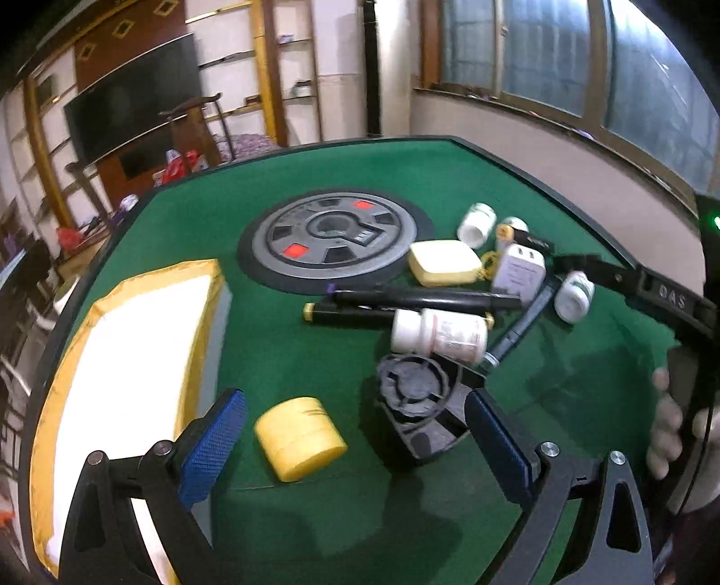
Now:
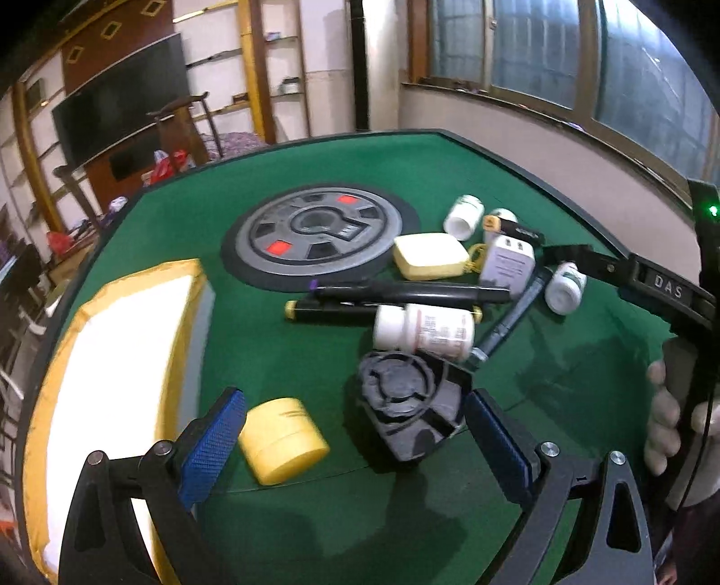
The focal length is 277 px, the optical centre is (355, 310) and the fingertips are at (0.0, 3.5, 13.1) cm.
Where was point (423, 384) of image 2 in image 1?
[438, 386]
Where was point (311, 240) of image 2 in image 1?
[327, 244]
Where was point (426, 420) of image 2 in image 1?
[440, 420]
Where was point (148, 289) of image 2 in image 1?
[165, 287]
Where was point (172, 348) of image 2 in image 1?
[191, 347]
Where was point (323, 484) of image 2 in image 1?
[338, 482]
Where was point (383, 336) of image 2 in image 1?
[400, 340]
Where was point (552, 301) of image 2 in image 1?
[561, 309]
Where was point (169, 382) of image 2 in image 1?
[189, 382]
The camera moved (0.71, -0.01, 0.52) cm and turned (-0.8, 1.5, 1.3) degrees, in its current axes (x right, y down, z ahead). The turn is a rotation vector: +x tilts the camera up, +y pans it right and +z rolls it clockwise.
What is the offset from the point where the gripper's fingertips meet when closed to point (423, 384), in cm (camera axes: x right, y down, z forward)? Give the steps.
Match in image 1: (438, 386)
Lens distortion: small
Corrected for the turn = (438, 386) rotated by (0.8, -1.5, -1.3) degrees = (432, 380)
Shift in x = 432 - 423 = 9 px, too small to triangulate
Depth by eye ≈ 14.3 cm
Right of the camera ≈ 3.7 cm
Down from the camera ≈ 4.0 cm
Offset = (right, down, depth) - fingertips = (3.7, 4.0, 14.3) - (0.0, 3.5, 13.1) = (3.7, 0.5, 1.2) cm
Is that point where the fingertips would close? maybe
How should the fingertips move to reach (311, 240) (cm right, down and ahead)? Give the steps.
Match in image 1: (327, 244)
Lens distortion: small
Corrected for the turn = (327, 244) rotated by (0.8, -1.5, -1.3) degrees = (318, 240)
Shift in x = 318 - 311 = 7 px, too small to triangulate
Depth by eye ≈ 28.6 cm
Right of the camera ≈ -4.7 cm
Down from the camera ≈ -7.5 cm
Offset = (right, down, depth) - fingertips = (-4.7, -7.5, 28.6) - (0.0, 3.5, 13.1) = (-4.7, -11.0, 15.5) cm
Is that point where the fingertips would close? no
